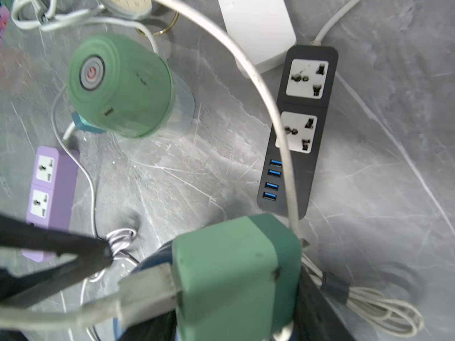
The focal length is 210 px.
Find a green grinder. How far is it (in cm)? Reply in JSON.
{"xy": [127, 93], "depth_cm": 17.3}
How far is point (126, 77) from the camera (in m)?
0.171
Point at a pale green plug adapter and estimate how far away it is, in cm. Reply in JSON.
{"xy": [236, 260], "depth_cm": 7.1}
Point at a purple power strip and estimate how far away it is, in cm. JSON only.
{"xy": [55, 168], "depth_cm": 30.5}
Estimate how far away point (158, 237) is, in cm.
27.9
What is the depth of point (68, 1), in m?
0.366
